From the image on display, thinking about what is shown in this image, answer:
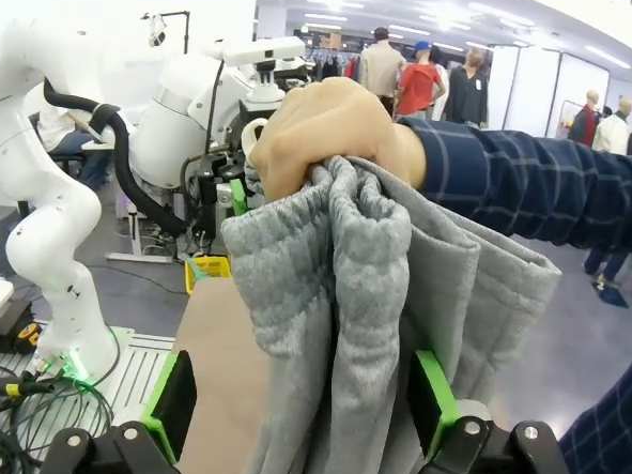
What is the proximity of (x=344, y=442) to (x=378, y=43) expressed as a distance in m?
4.201

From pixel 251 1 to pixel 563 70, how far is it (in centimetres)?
400.9

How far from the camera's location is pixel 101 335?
0.716 metres

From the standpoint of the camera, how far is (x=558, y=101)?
4.231 metres

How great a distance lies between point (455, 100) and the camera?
12.989ft

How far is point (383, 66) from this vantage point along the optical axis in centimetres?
369.8

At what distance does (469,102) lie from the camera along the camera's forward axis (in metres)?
3.894

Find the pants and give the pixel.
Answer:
(329,306)

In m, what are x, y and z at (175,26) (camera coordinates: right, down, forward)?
(-0.890, -1.367, 2.142)

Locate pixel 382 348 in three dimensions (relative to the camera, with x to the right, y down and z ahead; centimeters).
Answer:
(2.0, 3.3, 11.3)

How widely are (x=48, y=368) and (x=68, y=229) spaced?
0.318 meters

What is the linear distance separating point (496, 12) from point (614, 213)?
5.703 metres

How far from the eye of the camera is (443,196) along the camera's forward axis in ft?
0.831

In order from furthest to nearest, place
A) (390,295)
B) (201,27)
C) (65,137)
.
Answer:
(201,27) > (65,137) > (390,295)

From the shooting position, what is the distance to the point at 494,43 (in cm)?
544.9

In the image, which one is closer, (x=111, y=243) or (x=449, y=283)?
(x=449, y=283)

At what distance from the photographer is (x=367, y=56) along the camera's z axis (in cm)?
369.8
